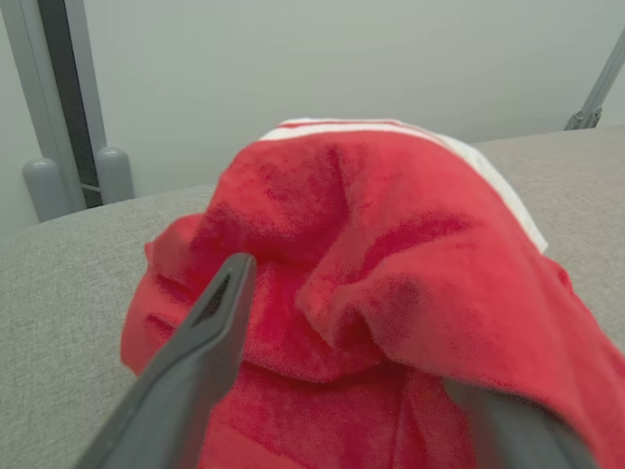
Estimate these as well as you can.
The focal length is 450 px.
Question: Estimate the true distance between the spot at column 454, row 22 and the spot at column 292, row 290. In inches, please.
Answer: ~27.8 in

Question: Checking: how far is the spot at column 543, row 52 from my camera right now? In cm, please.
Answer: I'd say 82.9 cm.

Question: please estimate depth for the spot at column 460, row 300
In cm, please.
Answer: It's 7.6 cm away.

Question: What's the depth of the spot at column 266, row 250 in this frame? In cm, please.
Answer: 12.3 cm.

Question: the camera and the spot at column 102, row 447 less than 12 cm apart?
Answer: yes

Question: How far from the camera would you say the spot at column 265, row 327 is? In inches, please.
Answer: Approximately 4.8 in.

